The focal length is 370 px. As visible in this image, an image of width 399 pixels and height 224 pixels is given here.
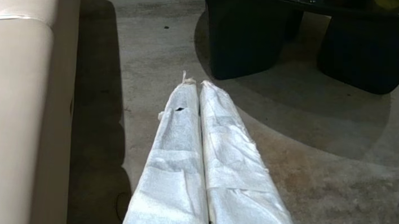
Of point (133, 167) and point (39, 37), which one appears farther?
point (133, 167)

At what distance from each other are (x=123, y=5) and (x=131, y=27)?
179 mm

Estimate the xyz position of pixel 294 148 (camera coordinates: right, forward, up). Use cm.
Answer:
(24.5, 99.0, -9.9)

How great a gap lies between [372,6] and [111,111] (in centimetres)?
69.2

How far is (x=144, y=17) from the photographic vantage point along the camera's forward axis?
1.43 meters

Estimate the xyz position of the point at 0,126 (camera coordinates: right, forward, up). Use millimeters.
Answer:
(-232, 401, -17)

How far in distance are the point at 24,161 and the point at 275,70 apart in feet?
3.22

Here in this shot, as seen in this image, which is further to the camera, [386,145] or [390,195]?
[386,145]

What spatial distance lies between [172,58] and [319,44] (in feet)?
1.74

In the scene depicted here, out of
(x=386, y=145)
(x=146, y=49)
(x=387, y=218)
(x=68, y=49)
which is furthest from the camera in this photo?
(x=146, y=49)

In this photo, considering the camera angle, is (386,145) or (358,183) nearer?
(358,183)

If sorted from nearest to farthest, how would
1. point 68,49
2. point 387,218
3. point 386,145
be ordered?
point 68,49
point 387,218
point 386,145

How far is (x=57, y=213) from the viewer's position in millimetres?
496

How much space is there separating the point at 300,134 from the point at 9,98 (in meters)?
0.79

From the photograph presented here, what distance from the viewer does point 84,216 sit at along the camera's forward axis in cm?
79.4

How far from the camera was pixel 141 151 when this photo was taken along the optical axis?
3.072 ft

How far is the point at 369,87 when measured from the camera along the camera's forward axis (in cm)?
118.4

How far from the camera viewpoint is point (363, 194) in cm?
90.5

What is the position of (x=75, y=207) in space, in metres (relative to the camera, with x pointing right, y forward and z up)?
(-0.285, 0.807, -0.220)

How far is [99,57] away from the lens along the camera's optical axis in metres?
1.22

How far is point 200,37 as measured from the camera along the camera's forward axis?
1348mm

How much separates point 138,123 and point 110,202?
259 mm

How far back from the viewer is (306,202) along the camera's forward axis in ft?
2.86
